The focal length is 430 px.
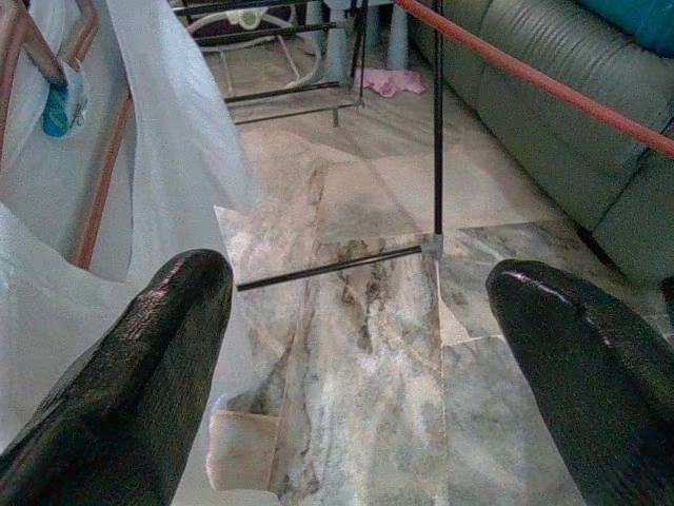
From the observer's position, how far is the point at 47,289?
131 millimetres

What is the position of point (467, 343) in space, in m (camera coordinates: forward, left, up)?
(0.868, -0.258, -0.183)

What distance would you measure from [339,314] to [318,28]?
0.85 meters

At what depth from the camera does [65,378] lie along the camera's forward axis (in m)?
0.06

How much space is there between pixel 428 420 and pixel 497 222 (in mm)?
524

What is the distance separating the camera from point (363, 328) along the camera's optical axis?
0.89m

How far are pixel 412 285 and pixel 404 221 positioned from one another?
0.617 ft

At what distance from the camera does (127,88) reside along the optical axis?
0.27 meters

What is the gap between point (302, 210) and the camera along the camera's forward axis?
1.09 meters

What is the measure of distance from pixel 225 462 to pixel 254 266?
415mm

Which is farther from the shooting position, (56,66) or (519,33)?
(519,33)

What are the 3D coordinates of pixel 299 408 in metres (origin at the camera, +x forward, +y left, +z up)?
(0.793, 0.074, -0.288)

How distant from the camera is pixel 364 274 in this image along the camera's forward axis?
96.8 cm

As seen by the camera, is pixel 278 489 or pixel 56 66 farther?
pixel 278 489

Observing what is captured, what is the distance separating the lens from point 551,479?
719 mm

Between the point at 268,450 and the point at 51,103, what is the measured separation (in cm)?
70.4

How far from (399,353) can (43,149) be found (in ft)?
2.50

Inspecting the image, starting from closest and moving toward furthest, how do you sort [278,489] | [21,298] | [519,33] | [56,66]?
[21,298], [56,66], [278,489], [519,33]

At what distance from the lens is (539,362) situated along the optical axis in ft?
0.28

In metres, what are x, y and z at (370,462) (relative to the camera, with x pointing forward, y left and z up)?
(0.736, -0.052, -0.360)

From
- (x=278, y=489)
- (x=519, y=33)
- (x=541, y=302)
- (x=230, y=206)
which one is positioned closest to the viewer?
(x=541, y=302)

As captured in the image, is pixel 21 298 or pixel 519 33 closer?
pixel 21 298

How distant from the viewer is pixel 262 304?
36.37 inches
